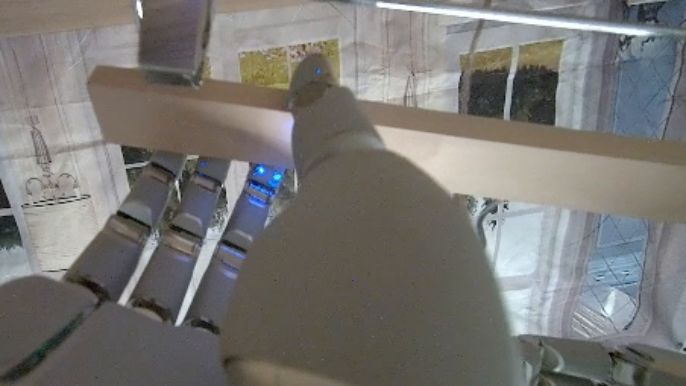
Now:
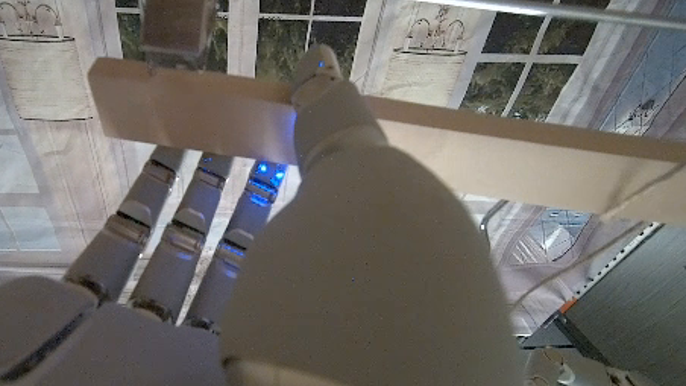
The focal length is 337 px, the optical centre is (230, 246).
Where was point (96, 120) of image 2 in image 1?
hidden
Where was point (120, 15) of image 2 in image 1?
[129, 170]
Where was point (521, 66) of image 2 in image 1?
hidden
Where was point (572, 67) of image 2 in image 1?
hidden
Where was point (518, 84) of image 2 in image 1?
hidden
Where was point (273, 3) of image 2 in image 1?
hidden
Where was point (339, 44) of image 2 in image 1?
hidden
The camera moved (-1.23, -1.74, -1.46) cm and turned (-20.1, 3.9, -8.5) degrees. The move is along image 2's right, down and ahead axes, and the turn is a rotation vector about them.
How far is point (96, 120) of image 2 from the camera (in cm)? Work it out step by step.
Same point in image 1: hidden, so can't triangulate
Depth ≈ 54.6 cm
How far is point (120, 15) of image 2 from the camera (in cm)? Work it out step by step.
Same point in image 1: (129, 170)
Lens distortion: small, but non-square pixels can throw off triangulation
Depth ≈ 45.8 cm
